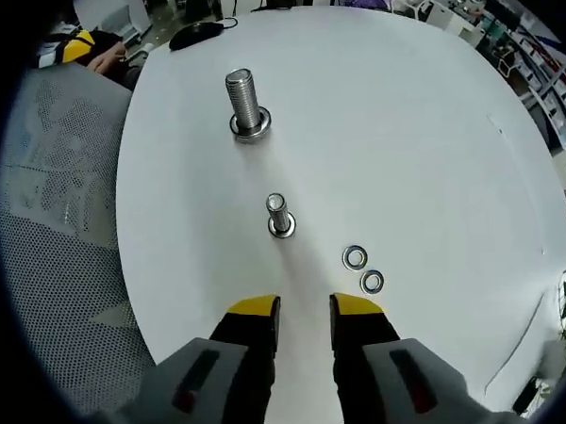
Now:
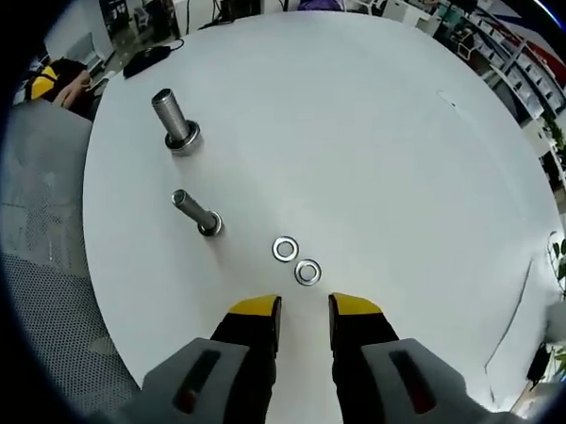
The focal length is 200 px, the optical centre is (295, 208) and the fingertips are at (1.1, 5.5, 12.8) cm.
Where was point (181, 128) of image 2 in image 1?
[252, 115]
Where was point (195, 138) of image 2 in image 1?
[265, 127]
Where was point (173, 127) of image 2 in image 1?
[243, 112]
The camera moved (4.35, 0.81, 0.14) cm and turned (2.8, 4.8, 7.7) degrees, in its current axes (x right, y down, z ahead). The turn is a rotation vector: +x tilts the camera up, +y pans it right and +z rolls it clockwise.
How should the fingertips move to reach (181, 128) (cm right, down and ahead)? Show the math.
In image 1: (252, 115)
Lens distortion: too large to triangulate
Depth: about 14.4 cm
Right of the camera: about -10.0 cm
Down from the camera: about -7.1 cm
From the fingertips = (right, down, depth) - fingertips = (-10.0, -7.1, 14.4) - (1.1, 5.5, 12.8) = (-11.1, -12.6, 1.6) cm
If I closed now, would that point be between the fingertips? no
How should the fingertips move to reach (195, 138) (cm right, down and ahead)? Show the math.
In image 1: (265, 127)
Lens distortion: too large to triangulate
Depth: about 15.8 cm
Right of the camera: about -9.2 cm
Down from the camera: about -6.5 cm
From the fingertips = (right, down, depth) - fingertips = (-9.2, -6.5, 15.8) - (1.1, 5.5, 12.8) = (-10.3, -12.0, 3.0) cm
If I closed now, would that point be between the fingertips? no
